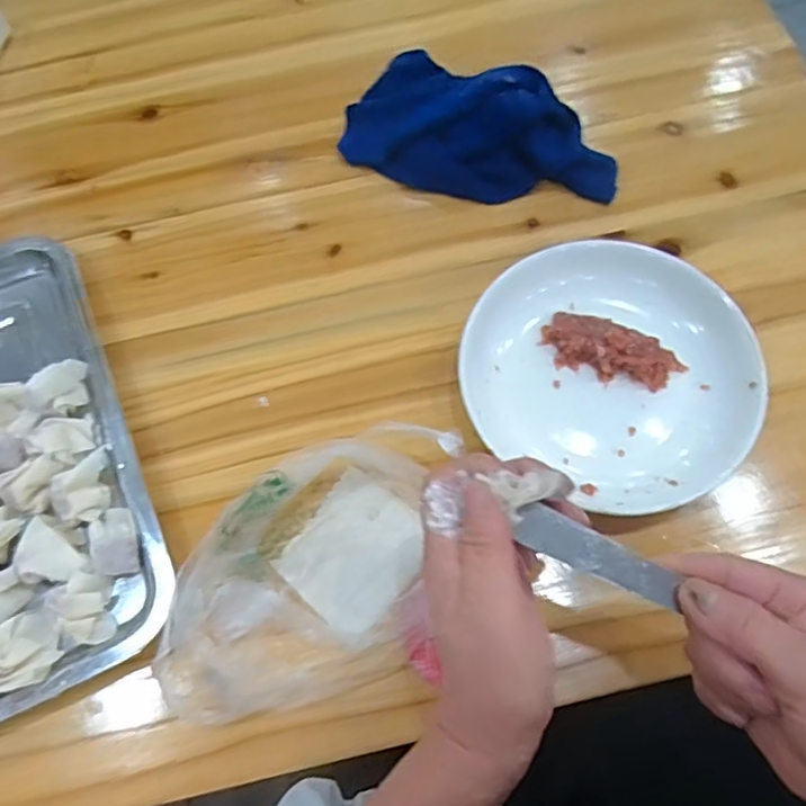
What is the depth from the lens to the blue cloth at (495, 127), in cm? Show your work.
Opposite edges: (344, 125), (617, 166)
Physical size parallel to the image plane ≈ 20.1 cm
Apparent size = √((617 - 344)² + (166 - 125)²) = 276 px
Focal length ≈ 670 px
Depth = focal length · physical size / apparent size = 670 · 20.1 / 276 = 48.8 cm
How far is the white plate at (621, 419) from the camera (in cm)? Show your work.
Opposite edges: (456, 373), (768, 375)
Physical size parallel to the image plane ≈ 19.4 cm
Apparent size = √((768 - 456)² + (375 - 373)²) = 312 px
Depth = focal length · physical size / apparent size = 670 · 19.4 / 312 = 41.7 cm
